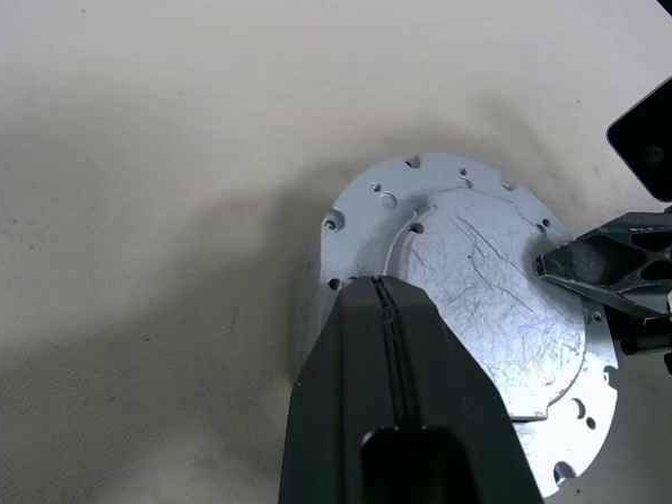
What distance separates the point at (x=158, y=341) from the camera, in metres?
0.115
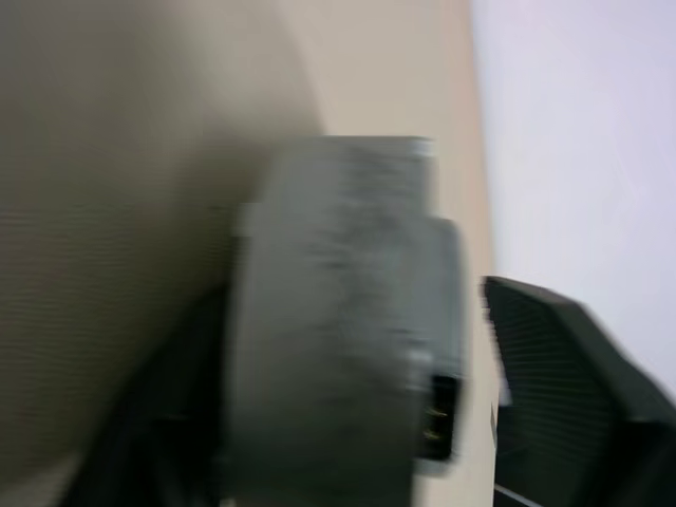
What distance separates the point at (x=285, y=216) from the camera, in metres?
0.072
